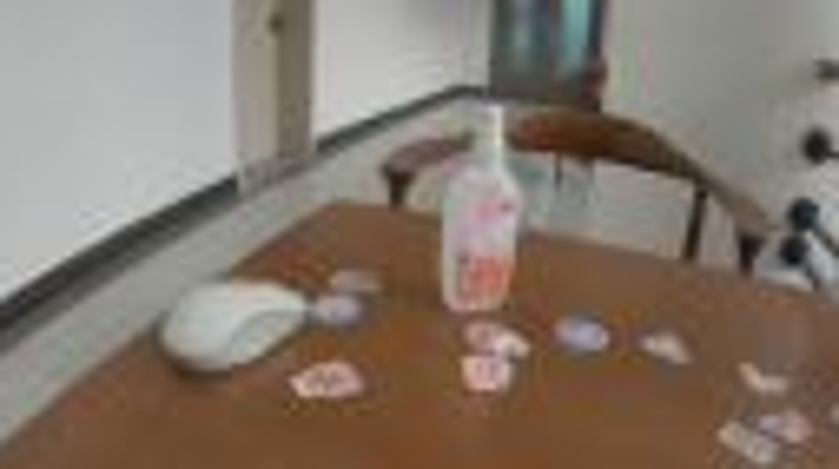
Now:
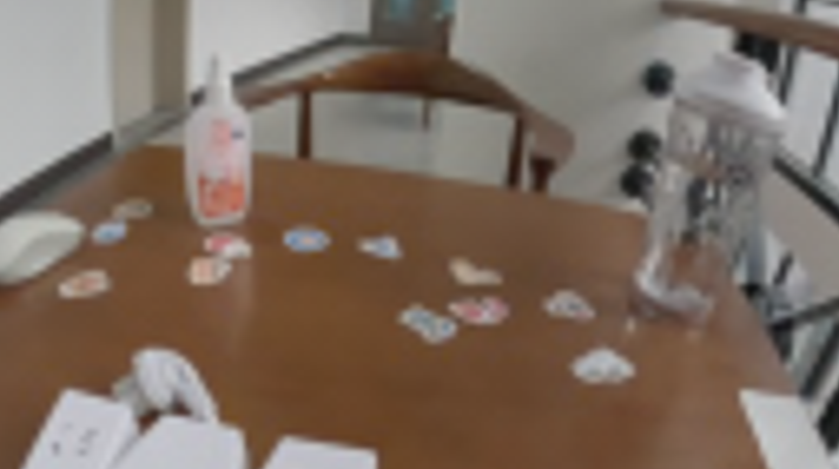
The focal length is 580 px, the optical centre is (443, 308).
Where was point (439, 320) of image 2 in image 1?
[756, 439]
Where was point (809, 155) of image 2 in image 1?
out of view
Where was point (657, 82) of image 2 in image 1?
[816, 148]
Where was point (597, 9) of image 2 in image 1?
[759, 72]
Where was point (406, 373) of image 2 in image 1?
out of view
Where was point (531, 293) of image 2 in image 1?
[821, 404]
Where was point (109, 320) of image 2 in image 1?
[378, 435]
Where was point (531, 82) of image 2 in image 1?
[694, 146]
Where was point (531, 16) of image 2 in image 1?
[693, 77]
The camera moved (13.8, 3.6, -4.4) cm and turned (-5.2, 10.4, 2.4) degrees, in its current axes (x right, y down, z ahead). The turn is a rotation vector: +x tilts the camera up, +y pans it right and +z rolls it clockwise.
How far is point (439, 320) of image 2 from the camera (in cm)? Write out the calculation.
Match in image 1: (756, 439)
Lens distortion: too large to triangulate
Depth ≈ 39.6 cm
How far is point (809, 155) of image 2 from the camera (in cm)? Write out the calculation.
Match in image 1: out of view, so can't triangulate
Depth ≈ 466.2 cm
